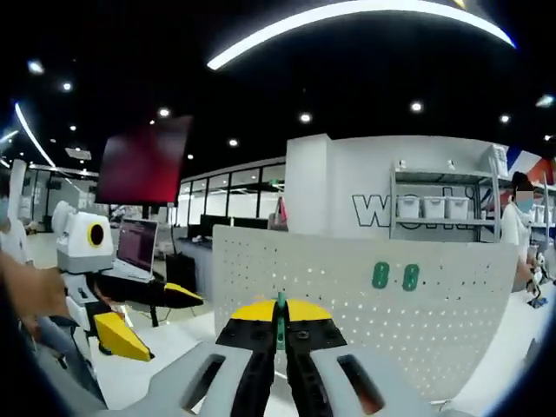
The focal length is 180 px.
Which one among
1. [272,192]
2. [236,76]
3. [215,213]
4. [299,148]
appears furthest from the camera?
[215,213]

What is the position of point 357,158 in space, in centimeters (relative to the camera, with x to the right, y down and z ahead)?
(119.2, -88.3, 258.7)

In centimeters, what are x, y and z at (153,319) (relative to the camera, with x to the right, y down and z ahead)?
(-68.3, 55.8, 69.2)

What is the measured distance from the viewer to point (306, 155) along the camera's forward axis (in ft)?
9.121

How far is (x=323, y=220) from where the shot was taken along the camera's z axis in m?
2.542

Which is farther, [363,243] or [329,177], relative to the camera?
[329,177]

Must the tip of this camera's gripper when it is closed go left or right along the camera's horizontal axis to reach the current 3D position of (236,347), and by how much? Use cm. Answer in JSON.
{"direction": "left", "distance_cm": 2.8}

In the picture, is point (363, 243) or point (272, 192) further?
point (272, 192)

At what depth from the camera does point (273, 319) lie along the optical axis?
0.269 feet

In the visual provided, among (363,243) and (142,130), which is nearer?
(363,243)

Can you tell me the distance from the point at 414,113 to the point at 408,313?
3.055 meters

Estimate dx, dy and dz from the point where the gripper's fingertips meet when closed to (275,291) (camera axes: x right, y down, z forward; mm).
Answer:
(-21, 103, 232)

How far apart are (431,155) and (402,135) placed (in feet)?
1.795

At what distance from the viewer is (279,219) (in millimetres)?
2809

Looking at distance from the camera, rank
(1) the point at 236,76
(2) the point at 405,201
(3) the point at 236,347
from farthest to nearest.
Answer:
(1) the point at 236,76
(2) the point at 405,201
(3) the point at 236,347

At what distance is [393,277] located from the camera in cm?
23.9

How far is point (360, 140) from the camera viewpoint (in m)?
2.569

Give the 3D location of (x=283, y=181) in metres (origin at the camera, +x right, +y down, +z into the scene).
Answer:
(0.064, -0.722, 3.838)

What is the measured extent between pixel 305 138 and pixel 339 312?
2.935m

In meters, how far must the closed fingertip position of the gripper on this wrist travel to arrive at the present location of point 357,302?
0.205

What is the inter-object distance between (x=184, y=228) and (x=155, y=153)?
5345 mm

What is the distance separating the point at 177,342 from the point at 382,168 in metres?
2.890

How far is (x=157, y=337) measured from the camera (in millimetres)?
383

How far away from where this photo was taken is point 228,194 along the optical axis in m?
4.832

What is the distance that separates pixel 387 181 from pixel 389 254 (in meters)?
2.540

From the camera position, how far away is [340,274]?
11.42 inches

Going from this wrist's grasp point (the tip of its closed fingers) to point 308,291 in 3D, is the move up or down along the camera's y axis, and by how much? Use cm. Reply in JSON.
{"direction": "down", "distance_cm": 8.6}
